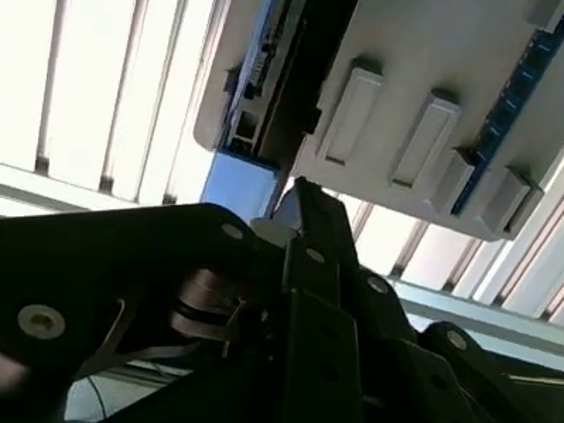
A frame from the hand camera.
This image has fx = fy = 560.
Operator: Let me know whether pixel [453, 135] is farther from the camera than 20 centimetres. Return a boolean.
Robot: true
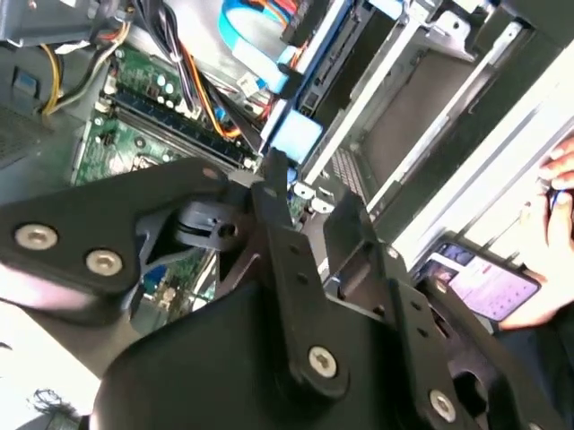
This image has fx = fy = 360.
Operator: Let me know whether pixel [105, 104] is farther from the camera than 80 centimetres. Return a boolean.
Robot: false
